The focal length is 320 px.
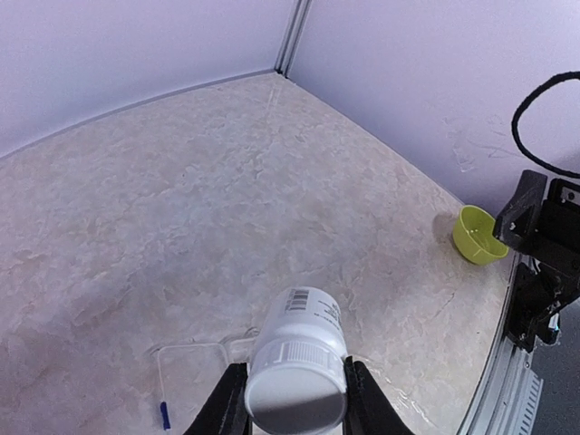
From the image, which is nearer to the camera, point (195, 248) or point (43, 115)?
point (195, 248)

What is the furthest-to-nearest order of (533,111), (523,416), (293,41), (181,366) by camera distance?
(293,41) → (533,111) → (523,416) → (181,366)

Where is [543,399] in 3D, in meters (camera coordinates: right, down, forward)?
(0.388, 0.279, 0.328)

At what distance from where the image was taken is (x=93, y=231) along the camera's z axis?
0.336 metres

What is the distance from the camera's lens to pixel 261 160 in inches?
19.89

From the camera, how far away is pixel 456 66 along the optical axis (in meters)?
0.554

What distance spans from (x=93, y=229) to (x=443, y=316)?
0.469m

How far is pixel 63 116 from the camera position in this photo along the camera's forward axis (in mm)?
441

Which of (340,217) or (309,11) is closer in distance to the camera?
(340,217)

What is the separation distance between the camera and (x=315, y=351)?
8.1 cm

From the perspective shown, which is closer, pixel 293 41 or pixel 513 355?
pixel 513 355

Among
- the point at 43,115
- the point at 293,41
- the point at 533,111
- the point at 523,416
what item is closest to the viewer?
the point at 523,416

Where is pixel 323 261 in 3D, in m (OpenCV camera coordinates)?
(0.042, 0.056, 0.405)

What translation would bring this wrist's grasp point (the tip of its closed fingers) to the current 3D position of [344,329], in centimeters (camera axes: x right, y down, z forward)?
(6.0, 7.6, 25.3)

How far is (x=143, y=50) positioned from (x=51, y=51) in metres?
0.177

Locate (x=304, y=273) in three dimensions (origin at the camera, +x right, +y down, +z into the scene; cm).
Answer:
(1.7, 6.7, 38.5)

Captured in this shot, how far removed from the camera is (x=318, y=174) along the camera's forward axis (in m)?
0.520

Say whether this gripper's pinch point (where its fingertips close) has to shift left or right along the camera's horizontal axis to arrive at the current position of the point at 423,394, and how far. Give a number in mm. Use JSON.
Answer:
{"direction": "right", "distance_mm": 153}

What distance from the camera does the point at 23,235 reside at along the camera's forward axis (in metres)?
0.297

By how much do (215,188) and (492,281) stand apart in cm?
47.9

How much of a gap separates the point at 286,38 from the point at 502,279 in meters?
0.752

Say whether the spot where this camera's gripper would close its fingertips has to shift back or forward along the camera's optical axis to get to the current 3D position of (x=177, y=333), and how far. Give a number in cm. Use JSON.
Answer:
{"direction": "forward", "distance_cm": 19.8}

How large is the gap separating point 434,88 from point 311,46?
1.114 ft

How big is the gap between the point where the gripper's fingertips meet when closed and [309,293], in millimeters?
36

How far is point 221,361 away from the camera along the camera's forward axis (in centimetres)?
28.7

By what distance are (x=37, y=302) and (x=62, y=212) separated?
0.126 m

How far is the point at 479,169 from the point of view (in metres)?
0.620
